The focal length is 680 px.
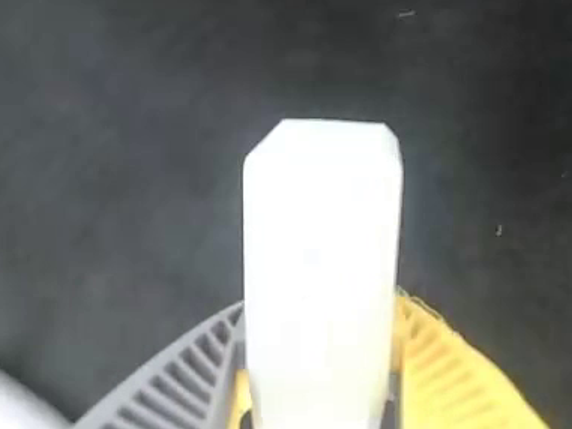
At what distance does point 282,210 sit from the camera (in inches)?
3.87

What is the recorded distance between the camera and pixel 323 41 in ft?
0.60

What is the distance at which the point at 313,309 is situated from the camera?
0.338ft

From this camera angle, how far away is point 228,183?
0.651 feet

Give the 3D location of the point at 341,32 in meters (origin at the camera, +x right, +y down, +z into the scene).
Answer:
(0.015, -0.049, 0.182)

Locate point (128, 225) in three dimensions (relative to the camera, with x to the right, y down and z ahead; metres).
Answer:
(-0.048, 0.003, 0.209)

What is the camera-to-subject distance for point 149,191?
205mm

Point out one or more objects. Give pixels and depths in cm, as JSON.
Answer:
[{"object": "white connector block", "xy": [320, 270], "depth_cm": 10.1}]

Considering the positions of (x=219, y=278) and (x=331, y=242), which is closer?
(x=331, y=242)

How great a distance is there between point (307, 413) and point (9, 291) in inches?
5.80

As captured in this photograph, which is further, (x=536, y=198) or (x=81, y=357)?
(x=81, y=357)

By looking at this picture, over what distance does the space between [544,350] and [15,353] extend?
0.17m

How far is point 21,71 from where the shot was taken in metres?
0.21

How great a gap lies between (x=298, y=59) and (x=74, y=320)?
0.11 metres

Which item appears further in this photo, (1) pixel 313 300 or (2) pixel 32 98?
(2) pixel 32 98

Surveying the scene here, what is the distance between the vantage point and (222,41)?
190 mm

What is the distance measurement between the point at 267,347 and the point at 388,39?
0.338ft

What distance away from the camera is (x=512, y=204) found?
0.593 feet
